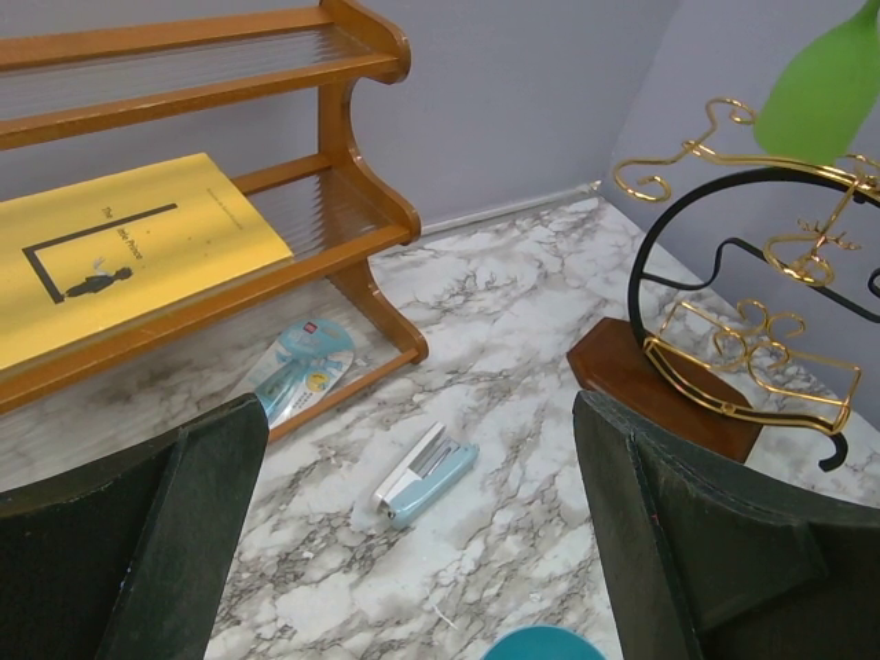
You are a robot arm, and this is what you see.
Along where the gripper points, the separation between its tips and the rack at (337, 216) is 0.32 m.
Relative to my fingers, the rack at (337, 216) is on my left.
